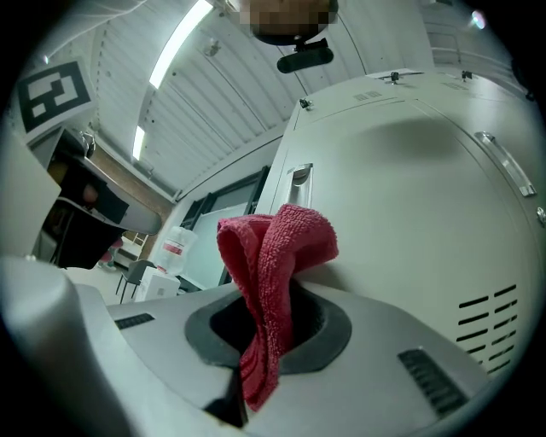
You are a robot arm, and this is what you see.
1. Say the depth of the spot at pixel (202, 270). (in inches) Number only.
62.4
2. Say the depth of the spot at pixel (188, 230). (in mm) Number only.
1163
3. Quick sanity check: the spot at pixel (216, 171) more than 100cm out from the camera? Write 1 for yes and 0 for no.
1
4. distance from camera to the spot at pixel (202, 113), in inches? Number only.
57.0
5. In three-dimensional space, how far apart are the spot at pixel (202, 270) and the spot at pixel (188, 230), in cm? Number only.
74.9
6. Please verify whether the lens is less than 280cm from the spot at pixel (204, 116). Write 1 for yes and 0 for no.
1
